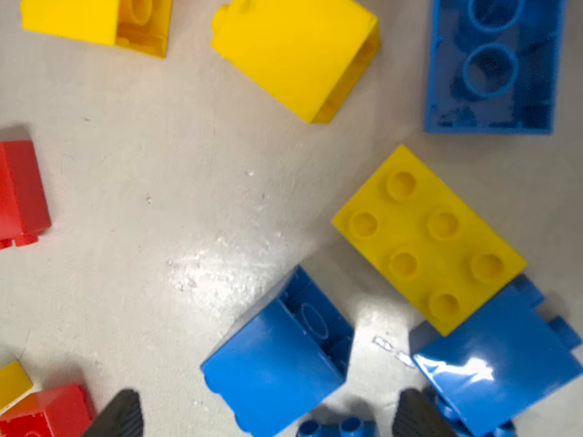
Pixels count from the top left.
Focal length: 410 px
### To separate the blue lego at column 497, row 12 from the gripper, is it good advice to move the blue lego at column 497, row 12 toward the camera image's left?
no

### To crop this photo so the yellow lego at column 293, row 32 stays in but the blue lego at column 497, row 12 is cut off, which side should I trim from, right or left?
right

